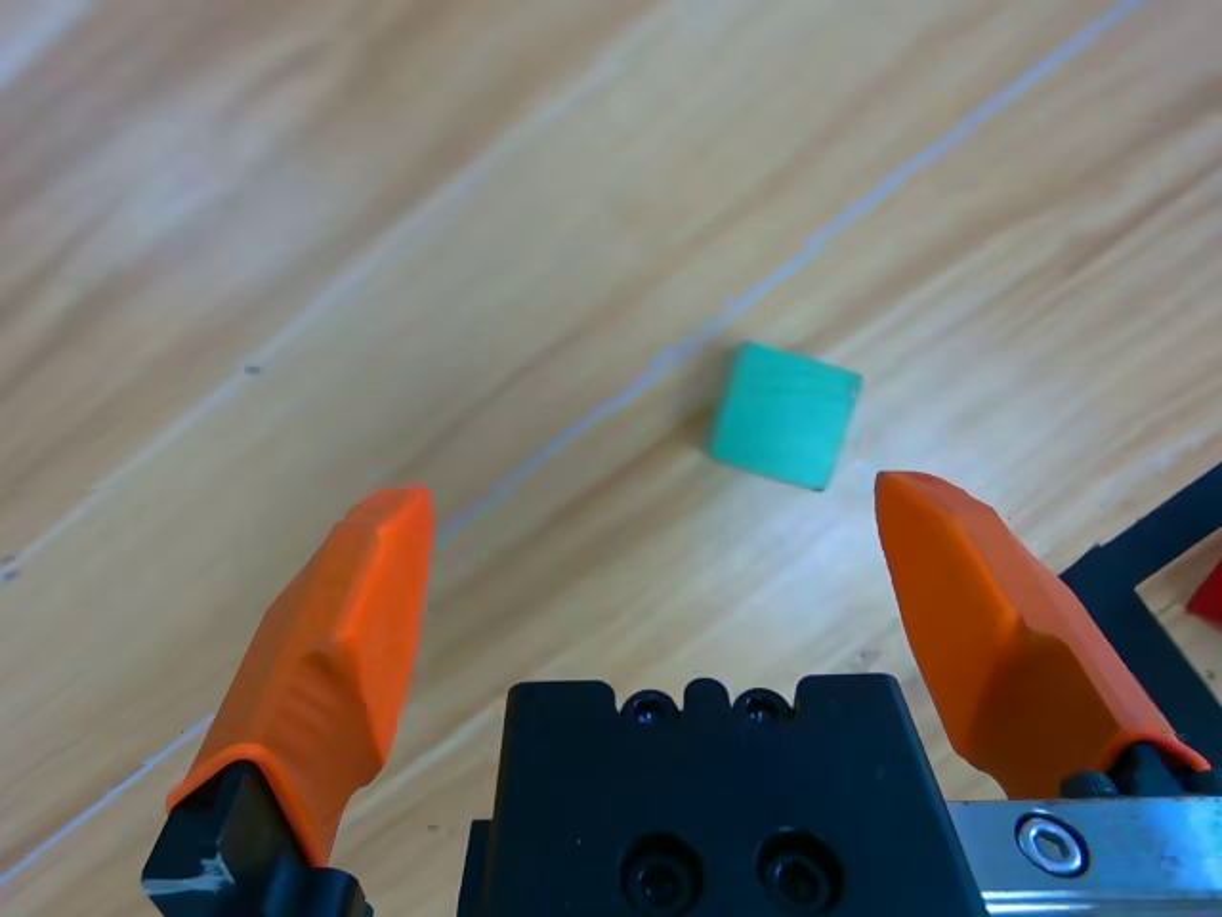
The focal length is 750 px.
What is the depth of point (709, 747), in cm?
7.4
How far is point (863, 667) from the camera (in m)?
0.29
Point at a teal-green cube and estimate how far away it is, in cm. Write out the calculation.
Pixel: (787, 402)
Opposite edges: (766, 476), (802, 355)
Size in the image = sqrt((802 - 766)^2 + (476 - 355)^2) = 126 px
Actual size ≈ 4.0 cm
Depth = focal length * actual size / size in the image = 750 * 4.0 / 126 = 23.8 cm
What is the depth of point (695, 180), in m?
0.28
